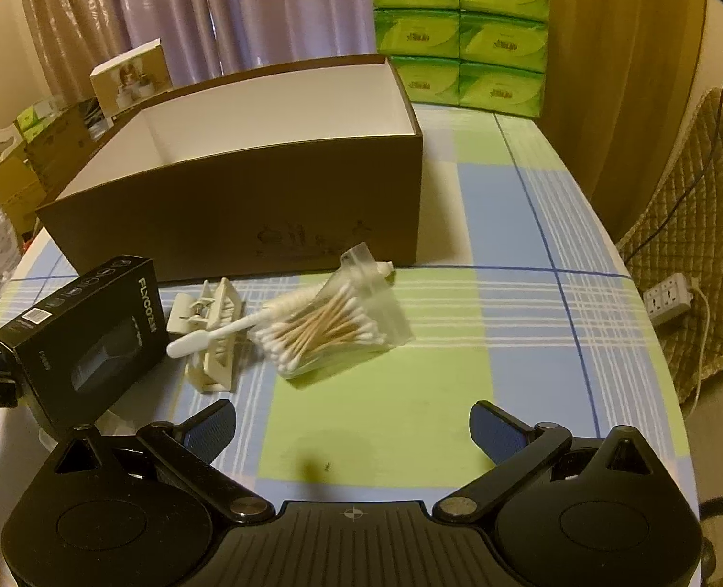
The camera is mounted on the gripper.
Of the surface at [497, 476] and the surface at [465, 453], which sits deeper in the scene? surface at [465, 453]
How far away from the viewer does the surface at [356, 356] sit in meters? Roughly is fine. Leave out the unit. 0.25
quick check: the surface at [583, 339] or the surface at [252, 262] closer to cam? surface at [583, 339]
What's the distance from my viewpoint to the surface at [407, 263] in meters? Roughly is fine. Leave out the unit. 0.29
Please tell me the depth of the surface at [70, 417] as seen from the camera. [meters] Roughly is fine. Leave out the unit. 0.16
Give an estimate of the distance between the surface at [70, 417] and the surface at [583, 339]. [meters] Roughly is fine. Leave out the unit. 0.37
